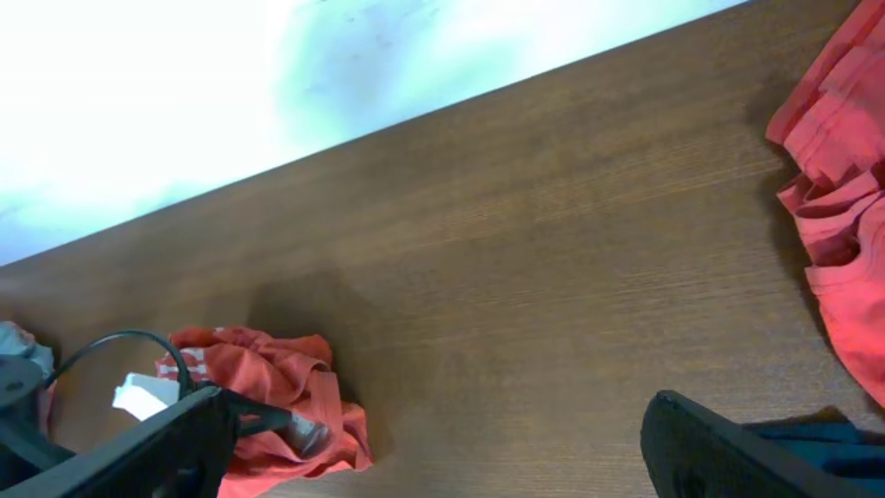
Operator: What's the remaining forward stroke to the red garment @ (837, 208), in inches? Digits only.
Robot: 8.3
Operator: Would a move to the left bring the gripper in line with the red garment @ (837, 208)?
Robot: No
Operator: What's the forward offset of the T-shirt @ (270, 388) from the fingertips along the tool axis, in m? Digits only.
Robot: 0.249
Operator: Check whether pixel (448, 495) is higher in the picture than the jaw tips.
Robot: No
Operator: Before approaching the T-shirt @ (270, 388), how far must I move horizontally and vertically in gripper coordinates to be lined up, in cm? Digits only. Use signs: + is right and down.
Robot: (-15.7, 21.8)
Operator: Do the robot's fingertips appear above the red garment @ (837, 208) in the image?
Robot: No
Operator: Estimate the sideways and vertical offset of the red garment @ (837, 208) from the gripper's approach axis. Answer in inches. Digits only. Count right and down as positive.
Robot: (10.4, 1.1)
